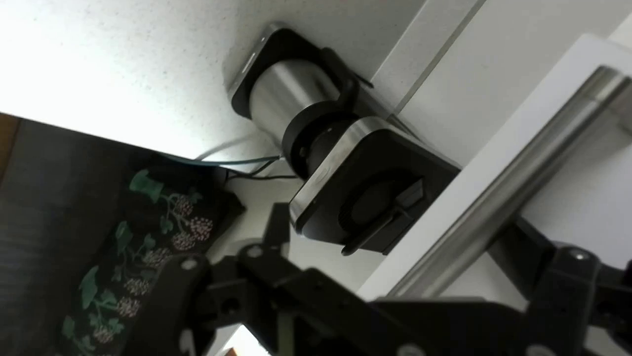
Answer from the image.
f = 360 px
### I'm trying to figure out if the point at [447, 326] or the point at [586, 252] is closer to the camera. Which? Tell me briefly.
the point at [447, 326]

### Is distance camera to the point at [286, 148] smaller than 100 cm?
Yes

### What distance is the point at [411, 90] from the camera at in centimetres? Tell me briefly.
Depth: 70 cm.

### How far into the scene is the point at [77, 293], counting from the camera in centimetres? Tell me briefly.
Approximately 127 cm.

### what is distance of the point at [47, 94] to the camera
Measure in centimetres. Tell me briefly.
53 cm from the camera.

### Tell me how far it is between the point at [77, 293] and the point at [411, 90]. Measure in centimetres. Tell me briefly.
Approximately 131 cm.

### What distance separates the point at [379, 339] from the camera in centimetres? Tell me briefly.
It's roughly 7 cm from the lens.

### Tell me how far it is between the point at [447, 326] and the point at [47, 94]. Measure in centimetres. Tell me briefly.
The distance is about 63 cm.

